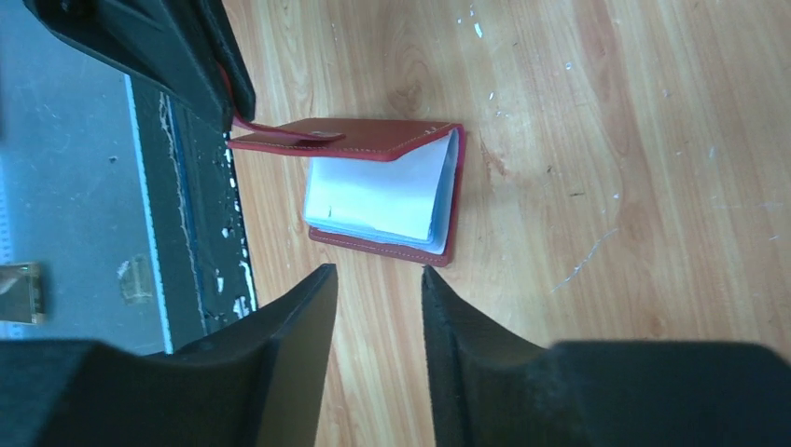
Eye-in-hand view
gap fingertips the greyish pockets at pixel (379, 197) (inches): 3.4
